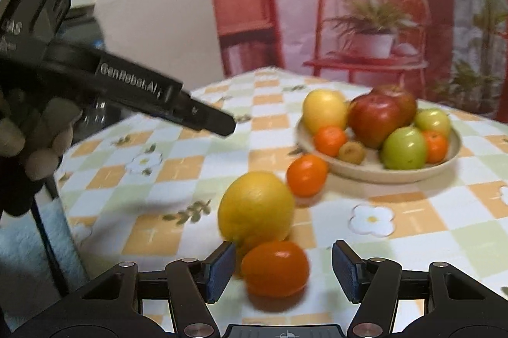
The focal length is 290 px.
Q1. Relative to the tangerine seen at (307, 175), does the small orange fruit seen at (275, 268) belong to the foreground or the background of the shot?
A1. the foreground

Q2. Suppose a depth-based mist overlay is applied to the picture. Which of the small orange fruit seen at (275, 268) or the tangerine seen at (307, 175) would be hidden more by the mist?
A2. the tangerine

